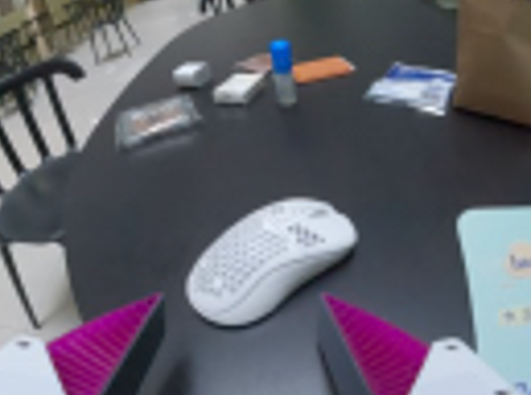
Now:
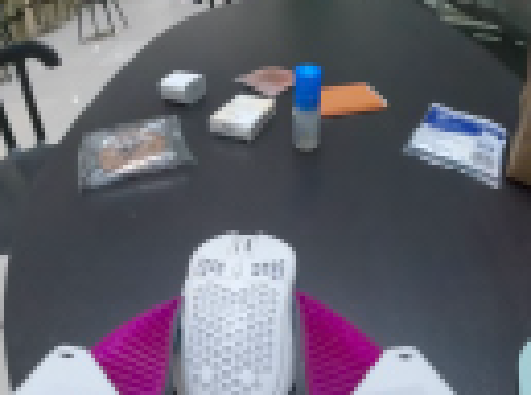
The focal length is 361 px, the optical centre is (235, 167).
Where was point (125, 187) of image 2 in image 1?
[154, 144]
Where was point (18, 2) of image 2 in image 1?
[29, 30]
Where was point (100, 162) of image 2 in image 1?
[133, 129]
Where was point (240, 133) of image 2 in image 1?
[237, 99]
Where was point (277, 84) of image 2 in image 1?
[267, 65]
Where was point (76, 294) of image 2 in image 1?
[120, 207]
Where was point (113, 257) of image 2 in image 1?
[146, 182]
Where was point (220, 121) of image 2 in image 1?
[221, 92]
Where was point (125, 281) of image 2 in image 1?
[155, 195]
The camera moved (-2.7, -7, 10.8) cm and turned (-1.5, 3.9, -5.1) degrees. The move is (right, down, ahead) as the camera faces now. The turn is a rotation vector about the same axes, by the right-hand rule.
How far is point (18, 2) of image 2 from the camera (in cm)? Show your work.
In image 1: (29, 30)
Lens distortion: too large to triangulate
Estimated depth ~ 458.8 cm
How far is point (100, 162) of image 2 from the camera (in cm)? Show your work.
In image 1: (133, 129)
Lens distortion: too large to triangulate
Estimated depth ~ 33.7 cm
